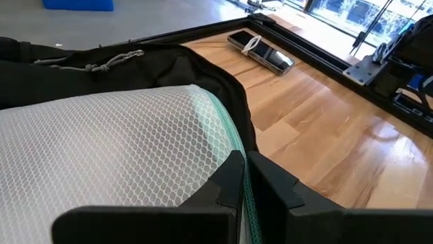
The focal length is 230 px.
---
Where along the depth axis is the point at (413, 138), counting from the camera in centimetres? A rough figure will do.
44
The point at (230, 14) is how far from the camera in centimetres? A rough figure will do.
270
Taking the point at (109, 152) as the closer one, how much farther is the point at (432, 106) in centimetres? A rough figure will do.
37
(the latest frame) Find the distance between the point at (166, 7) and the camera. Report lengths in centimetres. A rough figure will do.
247
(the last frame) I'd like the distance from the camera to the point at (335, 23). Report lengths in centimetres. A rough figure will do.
288
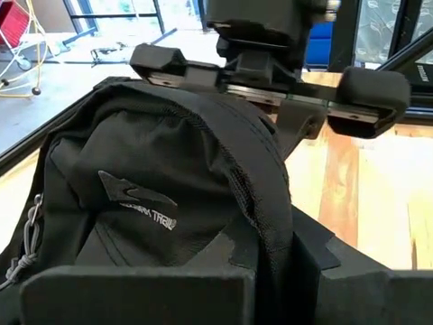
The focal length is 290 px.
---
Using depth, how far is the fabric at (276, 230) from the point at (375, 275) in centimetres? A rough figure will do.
4
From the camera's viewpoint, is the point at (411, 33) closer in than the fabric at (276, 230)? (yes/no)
no
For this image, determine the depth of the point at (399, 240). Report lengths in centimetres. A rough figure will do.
30
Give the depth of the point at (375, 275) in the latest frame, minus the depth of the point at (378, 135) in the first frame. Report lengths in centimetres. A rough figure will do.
-38
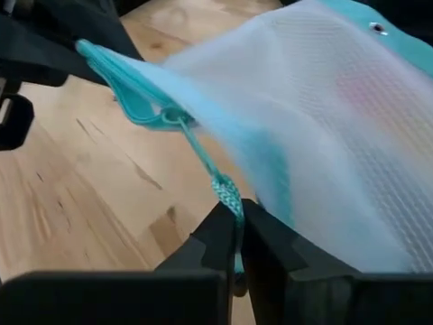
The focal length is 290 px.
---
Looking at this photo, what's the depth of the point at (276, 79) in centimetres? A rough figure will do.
19
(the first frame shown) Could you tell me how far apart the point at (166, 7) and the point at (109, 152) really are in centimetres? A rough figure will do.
268
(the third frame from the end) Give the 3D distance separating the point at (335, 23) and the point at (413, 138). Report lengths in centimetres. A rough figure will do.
297
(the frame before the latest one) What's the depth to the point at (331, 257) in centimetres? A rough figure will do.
6
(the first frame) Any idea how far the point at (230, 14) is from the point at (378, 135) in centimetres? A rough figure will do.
261
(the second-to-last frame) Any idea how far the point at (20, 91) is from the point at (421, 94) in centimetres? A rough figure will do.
313
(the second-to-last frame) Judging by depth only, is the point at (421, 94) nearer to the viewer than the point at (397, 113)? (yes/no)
no
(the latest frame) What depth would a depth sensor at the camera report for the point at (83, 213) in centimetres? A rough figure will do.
24
